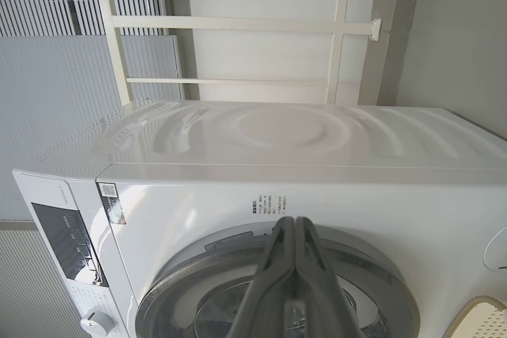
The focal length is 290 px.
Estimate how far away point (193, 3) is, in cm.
95.3
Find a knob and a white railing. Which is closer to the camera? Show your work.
Knob: at (98, 324), depth ≈ 41.2 cm
White railing: at (337, 28), depth ≈ 95.6 cm
Comparison: 41.2 < 95.6
Closer: knob
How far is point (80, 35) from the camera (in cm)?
94.5
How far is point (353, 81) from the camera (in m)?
1.14
